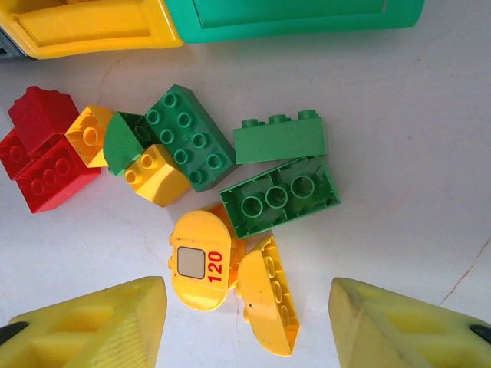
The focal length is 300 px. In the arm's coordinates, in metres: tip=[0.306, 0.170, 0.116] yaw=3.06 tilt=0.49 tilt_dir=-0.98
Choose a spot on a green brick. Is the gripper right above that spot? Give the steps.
Green brick: at (295, 189)
Where the gripper would land: (299, 224)
Gap right in the image ≈ 0.000 m
Gap up in the image ≈ 0.023 m
Image right, in the arm's axes = (cos(yaw), sin(yaw)) = (cos(3.06), sin(3.06)) = (-0.997, 0.082)
Image up, in the arm's axes = (-sin(yaw), cos(yaw)) = (-0.082, -0.997)
Move = gap right × image right + gap up × image up = 0.000 × (-0.997, 0.082) + 0.023 × (-0.082, -0.997) = (-0.002, -0.023) m
Target = tip + move = (0.306, 0.170) + (-0.002, -0.023) = (0.304, 0.147) m
Length of the move = √((-0.002)² + (-0.023)²) = 0.023 m
Lined up (within 0.02 m)? 0.023 ≥ 0.02, so no
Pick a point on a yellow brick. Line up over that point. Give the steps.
Yellow brick: at (154, 176)
Where the gripper would land: (299, 224)
Gap right in the image ≈ -0.087 m
Gap up in the image ≈ 0.029 m
Image right, in the arm's axes = (cos(yaw), sin(yaw)) = (cos(3.06), sin(3.06)) = (-0.997, 0.082)
Image up, in the arm's axes = (-sin(yaw), cos(yaw)) = (-0.082, -0.997)
Move = gap right × image right + gap up × image up = -0.087 × (-0.997, 0.082) + 0.029 × (-0.082, -0.997) = (0.084, -0.036) m
Target = tip + move = (0.306, 0.170) + (0.084, -0.036) = (0.390, 0.134) m
Length of the move = √(0.084² + (-0.036)²) = 0.091 m
Lined up to begin with (within 0.02 m)? 0.091 ≥ 0.02, so no
